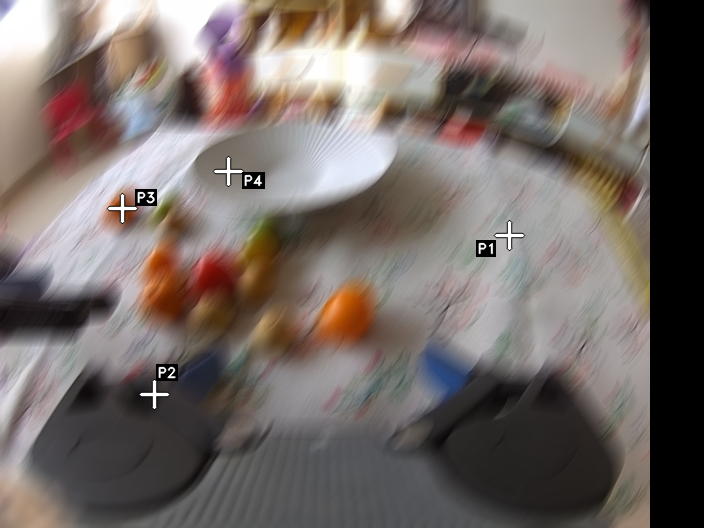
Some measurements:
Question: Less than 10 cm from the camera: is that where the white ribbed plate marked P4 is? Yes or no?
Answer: no

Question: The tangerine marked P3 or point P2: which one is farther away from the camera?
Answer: tangerine marked P3

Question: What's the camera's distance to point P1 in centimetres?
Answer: 24.6

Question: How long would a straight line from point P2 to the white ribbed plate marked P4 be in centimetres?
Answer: 27.9

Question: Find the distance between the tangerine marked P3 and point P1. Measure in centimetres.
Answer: 40.2

